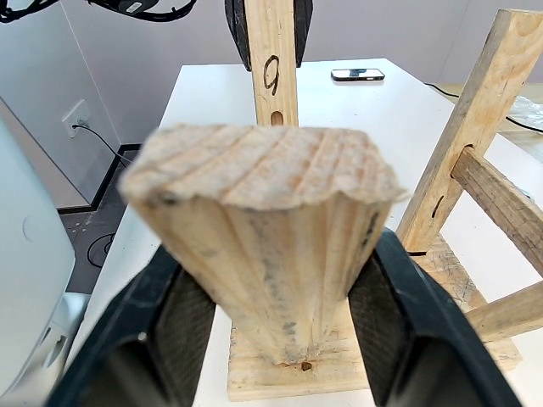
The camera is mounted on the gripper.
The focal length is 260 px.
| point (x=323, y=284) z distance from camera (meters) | 0.068 |
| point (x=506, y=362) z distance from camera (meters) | 0.199 |
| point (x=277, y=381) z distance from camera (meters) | 0.190 |
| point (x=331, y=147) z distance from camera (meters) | 0.063 |
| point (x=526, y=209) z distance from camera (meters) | 0.129 |
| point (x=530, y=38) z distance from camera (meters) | 0.131 |
